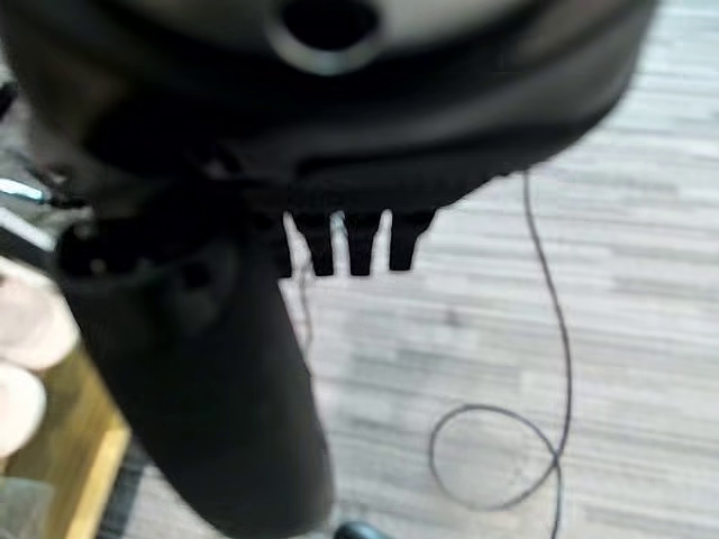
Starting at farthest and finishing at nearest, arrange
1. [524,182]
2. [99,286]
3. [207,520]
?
[524,182]
[207,520]
[99,286]

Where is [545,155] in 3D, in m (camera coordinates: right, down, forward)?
(0.032, -0.021, 0.058)

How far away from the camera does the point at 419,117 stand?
0.050m

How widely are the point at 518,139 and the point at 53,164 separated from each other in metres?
0.078

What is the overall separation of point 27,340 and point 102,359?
1.350 ft

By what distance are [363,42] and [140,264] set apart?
57 millimetres

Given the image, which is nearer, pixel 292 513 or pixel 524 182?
pixel 292 513

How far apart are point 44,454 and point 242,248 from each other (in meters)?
0.638

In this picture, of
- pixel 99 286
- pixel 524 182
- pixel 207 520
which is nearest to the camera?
pixel 99 286

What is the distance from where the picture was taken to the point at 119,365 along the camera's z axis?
0.250 ft

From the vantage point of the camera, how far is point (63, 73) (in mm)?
43

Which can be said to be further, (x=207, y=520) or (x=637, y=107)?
(x=637, y=107)

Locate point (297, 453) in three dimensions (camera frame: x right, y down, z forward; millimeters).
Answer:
(-20, 54, 107)

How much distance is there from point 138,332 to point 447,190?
70 mm

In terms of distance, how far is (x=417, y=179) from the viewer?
0.205ft

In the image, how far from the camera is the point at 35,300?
377 millimetres

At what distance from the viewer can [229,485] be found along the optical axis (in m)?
0.097

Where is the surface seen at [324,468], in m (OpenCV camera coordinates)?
(-0.013, 0.067, 0.121)

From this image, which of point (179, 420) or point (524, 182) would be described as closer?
point (179, 420)

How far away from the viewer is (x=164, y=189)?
61 mm

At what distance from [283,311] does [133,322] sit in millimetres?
35

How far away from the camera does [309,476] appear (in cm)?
11.0

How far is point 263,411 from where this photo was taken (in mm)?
94
